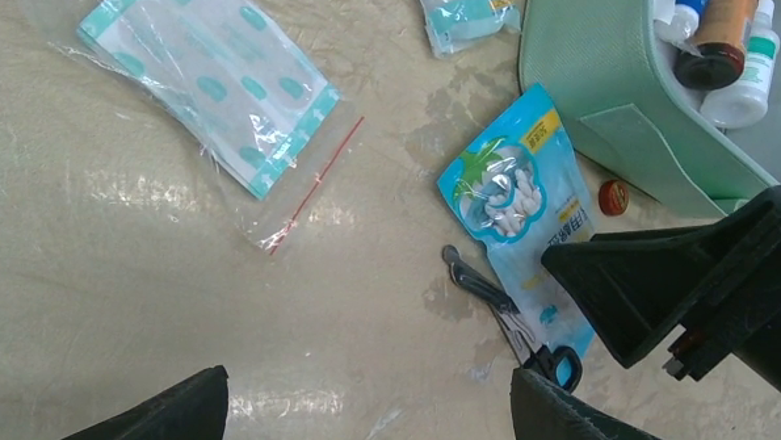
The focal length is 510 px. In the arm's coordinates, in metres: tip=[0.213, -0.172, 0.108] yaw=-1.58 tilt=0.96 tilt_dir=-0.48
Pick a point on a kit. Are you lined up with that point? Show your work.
Kit: pixel (597, 67)
Where the gripper would land if lowered vertically: (255, 344)
Gap right in the image ≈ 0.167 m
Gap up in the image ≈ 0.144 m
Image right, in the arm's axes = (cos(yaw), sin(yaw)) = (cos(-1.58), sin(-1.58)) = (-0.009, -1.000)
Image up, in the arm's axes = (-sin(yaw), cos(yaw)) = (1.000, -0.009)
Move = gap right * image right + gap up * image up = 0.167 * (-0.009, -1.000) + 0.144 * (1.000, -0.009) = (0.142, -0.168) m
Goal = tip + move = (0.213, -0.172) + (0.142, -0.168) = (0.355, -0.340) m
Distance to move = sqrt(0.142^2 + (-0.168)^2) = 0.220 m
Lined up (within 0.02 m)? 0.220 >= 0.02, so no
